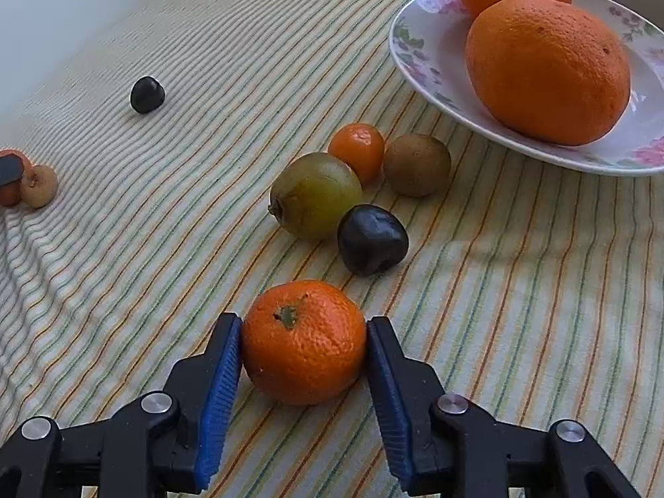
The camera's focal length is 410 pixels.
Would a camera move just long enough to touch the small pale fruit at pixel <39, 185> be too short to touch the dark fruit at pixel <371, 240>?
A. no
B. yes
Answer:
A
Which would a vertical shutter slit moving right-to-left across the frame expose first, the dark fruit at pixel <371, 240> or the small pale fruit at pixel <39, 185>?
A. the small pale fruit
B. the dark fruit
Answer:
B
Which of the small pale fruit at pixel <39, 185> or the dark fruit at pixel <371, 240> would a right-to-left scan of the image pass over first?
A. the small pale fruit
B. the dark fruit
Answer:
B
